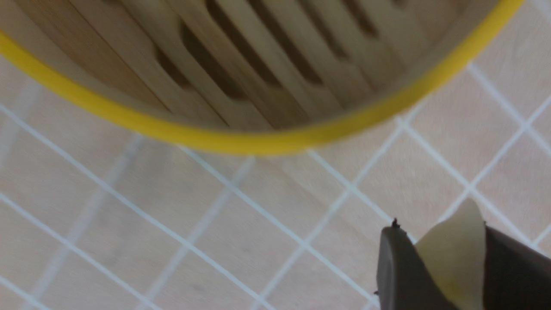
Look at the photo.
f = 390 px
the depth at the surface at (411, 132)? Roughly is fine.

19 centimeters

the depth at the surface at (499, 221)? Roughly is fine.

21 centimeters

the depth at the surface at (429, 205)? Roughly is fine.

20 centimeters

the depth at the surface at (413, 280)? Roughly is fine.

9 centimeters

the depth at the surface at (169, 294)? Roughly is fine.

21 centimeters

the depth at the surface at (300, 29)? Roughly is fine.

17 centimeters

